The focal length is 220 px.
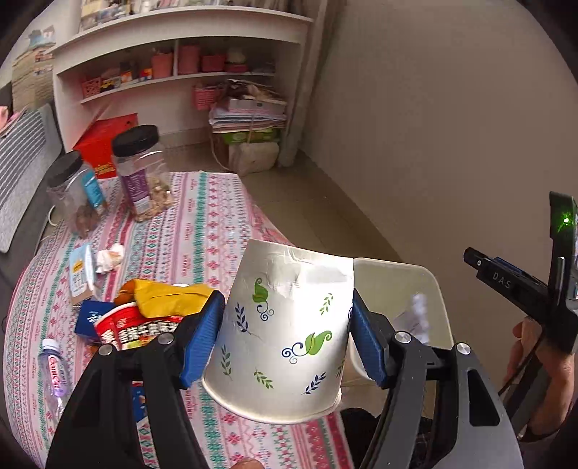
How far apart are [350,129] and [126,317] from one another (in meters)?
0.86

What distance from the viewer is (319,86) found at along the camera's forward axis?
2.693 ft

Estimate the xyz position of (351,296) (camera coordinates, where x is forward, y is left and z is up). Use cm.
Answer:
(10.2, -3.2, -2.8)

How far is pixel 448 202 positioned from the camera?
1.559ft

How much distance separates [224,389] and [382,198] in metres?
0.74

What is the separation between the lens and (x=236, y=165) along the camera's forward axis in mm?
945

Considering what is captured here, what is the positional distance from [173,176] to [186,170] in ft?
1.79

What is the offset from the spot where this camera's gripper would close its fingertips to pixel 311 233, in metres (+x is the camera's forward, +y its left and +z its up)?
(0.674, -0.096, 0.055)

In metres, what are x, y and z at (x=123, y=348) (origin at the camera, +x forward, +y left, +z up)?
(0.168, 0.172, -0.117)

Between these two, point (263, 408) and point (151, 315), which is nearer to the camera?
point (263, 408)

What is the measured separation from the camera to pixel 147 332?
0.19 meters

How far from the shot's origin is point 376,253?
0.76m

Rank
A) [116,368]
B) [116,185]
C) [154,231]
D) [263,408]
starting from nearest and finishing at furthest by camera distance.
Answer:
[116,368] → [263,408] → [154,231] → [116,185]

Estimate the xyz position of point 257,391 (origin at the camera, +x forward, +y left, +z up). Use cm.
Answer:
(8.0, 1.2, -6.7)

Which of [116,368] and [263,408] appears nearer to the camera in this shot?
[116,368]

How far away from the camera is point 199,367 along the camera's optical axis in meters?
0.07

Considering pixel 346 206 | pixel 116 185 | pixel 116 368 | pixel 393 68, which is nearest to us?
pixel 116 368

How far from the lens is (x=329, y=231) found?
2.700 feet

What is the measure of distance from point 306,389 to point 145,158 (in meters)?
0.39

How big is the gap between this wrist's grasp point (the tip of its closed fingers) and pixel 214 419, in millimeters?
212

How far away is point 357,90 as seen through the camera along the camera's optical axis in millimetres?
655

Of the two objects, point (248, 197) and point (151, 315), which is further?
point (248, 197)

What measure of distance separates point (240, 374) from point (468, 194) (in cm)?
61.4

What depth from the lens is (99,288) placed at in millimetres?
260

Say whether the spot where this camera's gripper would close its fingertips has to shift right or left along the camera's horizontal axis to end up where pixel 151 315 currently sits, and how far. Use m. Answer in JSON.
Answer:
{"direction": "left", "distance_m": 0.139}

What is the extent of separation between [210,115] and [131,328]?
0.89 metres

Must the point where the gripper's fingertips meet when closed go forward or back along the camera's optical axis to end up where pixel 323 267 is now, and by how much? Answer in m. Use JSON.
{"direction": "back", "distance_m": 0.034}
